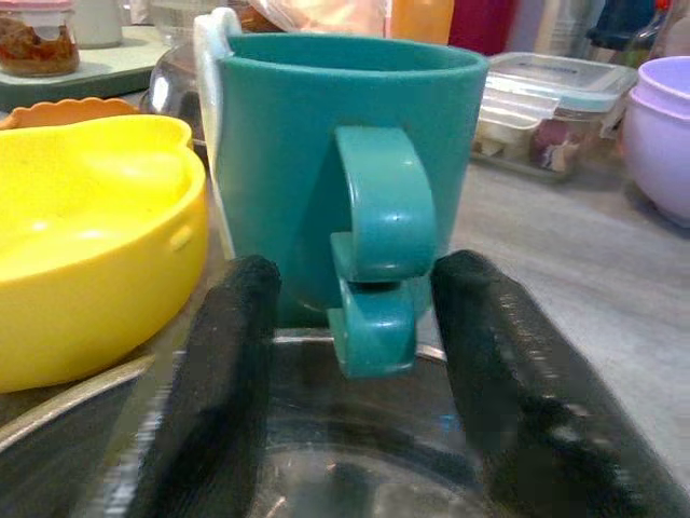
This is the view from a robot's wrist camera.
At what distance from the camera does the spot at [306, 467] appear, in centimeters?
11 centimeters

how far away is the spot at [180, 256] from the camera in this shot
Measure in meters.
0.14 meters

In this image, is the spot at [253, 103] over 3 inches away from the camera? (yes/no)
yes

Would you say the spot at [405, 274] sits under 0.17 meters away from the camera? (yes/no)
yes

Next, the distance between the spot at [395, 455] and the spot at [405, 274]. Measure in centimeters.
5 centimeters

